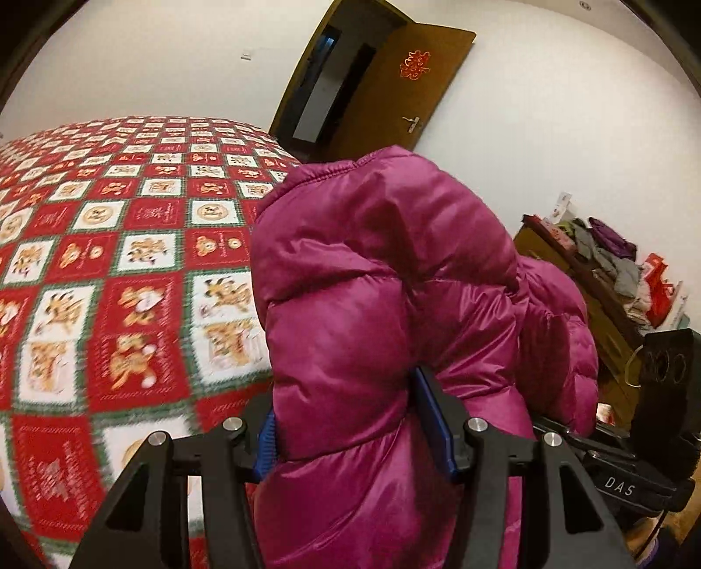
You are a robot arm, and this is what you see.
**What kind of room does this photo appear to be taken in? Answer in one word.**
Bedroom

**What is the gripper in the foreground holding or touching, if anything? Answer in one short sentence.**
It is holding a shiny magenta padded garment.

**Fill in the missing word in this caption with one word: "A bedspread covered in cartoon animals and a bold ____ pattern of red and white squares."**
Checkered

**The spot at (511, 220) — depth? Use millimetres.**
1543 mm

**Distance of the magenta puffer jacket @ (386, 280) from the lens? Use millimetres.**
106 mm

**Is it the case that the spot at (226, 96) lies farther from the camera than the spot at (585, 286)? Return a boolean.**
true

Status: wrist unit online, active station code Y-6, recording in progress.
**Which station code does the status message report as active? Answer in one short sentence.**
The active station code is Y-6.

